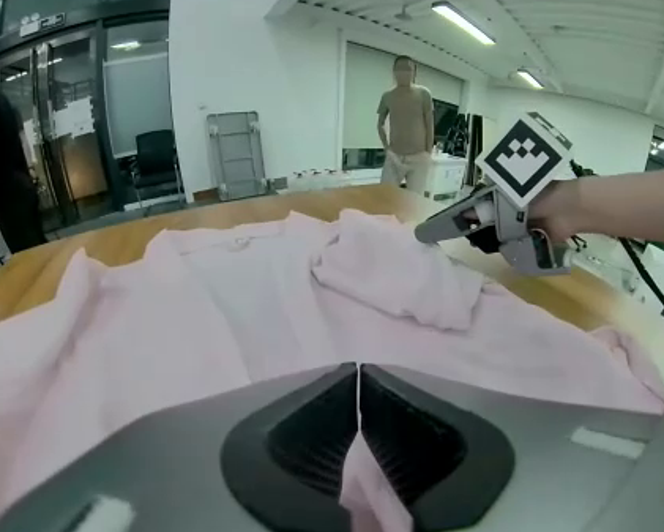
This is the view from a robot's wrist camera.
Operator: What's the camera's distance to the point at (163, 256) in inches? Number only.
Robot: 11.3
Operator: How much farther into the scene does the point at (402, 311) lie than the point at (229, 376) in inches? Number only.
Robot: 1.8
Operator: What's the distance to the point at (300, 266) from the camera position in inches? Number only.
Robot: 10.9
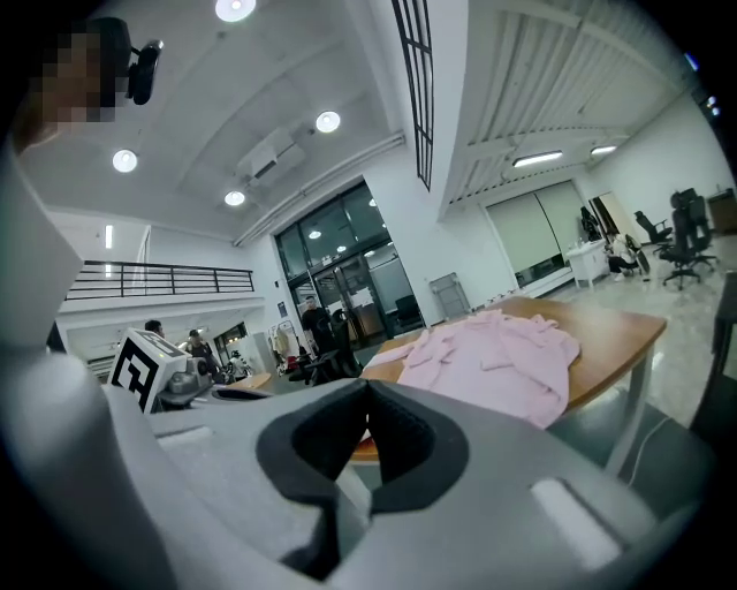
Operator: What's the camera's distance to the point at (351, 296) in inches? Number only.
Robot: 189.9
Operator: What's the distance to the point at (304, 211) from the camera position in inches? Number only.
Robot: 193.8
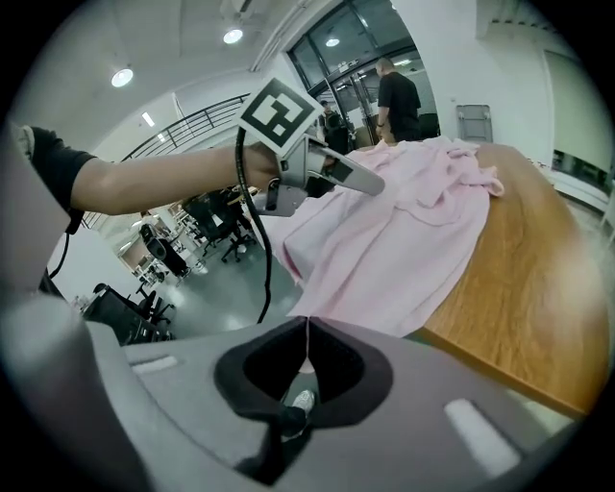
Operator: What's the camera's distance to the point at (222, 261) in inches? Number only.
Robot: 88.0
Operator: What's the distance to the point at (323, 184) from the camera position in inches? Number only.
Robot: 7.8
